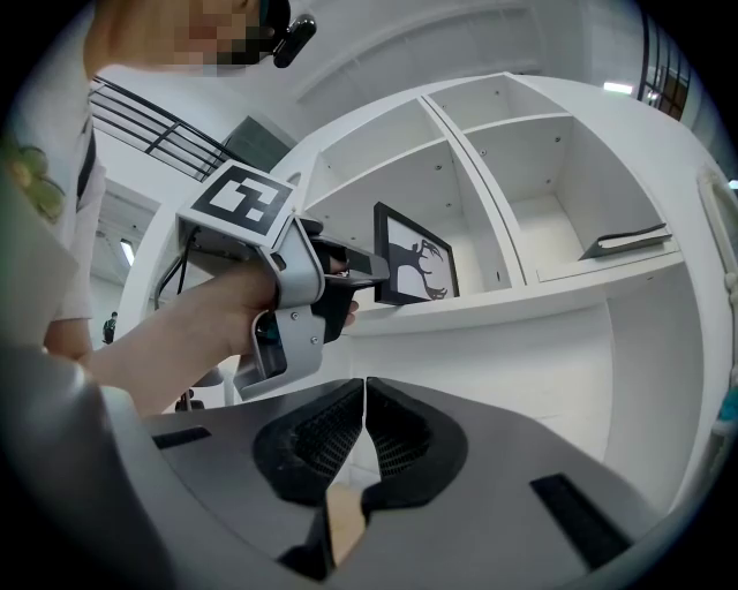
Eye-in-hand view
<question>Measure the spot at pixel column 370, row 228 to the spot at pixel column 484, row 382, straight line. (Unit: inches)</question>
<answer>20.4 in</answer>
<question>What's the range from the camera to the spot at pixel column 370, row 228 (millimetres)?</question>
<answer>531 mm</answer>
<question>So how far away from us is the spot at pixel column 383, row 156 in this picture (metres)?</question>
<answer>0.565 m</answer>
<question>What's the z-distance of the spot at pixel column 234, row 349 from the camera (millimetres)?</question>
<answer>119 mm</answer>
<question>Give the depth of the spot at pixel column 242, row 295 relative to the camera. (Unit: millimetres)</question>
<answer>121 mm</answer>
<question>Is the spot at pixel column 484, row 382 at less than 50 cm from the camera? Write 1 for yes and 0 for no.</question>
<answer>1</answer>
